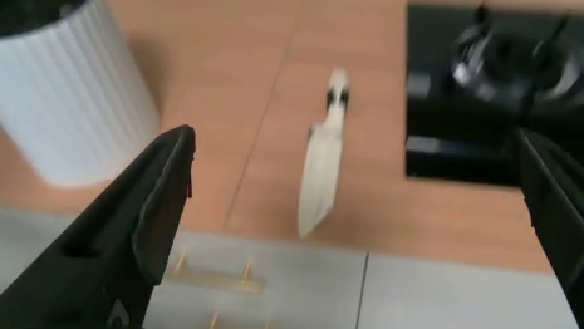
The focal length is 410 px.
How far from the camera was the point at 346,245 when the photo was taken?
0.437 m

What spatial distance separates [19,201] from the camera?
1.640 ft

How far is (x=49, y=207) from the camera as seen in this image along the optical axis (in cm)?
49.1

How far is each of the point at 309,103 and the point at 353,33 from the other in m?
0.185

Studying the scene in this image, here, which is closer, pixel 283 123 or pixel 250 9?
pixel 283 123

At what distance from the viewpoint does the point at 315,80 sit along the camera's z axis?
600 mm

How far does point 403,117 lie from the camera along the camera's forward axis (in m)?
0.543

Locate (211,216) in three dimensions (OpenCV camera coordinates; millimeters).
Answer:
(-88, 57, 468)

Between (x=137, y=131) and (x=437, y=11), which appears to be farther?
(x=437, y=11)

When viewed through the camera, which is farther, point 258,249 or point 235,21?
point 235,21

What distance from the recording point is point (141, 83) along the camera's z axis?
50.2 centimetres

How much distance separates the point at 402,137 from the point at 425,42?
0.707 ft

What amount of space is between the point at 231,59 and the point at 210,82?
58 mm

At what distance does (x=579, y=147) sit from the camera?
19.46 inches

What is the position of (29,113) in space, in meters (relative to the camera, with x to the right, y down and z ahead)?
(-0.246, -0.048, 0.402)

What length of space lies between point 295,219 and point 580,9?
2.164 feet

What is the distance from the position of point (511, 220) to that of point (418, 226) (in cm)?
10.5

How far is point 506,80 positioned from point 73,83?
54.2cm

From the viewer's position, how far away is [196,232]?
1.501 ft

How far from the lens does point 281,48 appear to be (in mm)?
654

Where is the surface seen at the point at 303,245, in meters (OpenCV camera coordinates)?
(0.013, 0.085, 0.440)
